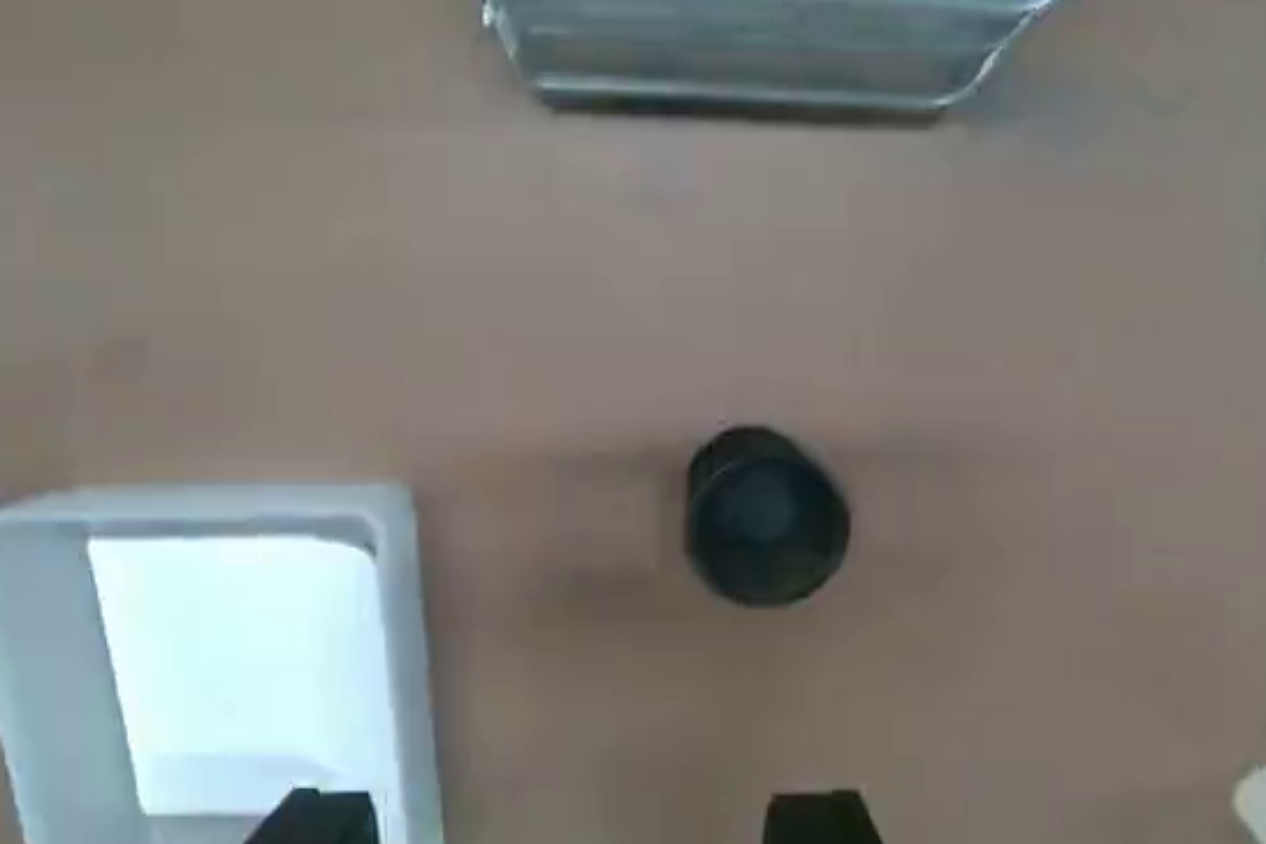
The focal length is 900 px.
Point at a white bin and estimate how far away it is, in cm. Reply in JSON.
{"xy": [202, 648], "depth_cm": 61.5}
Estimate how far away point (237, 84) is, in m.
0.517
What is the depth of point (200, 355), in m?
0.560
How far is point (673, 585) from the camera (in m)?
0.598
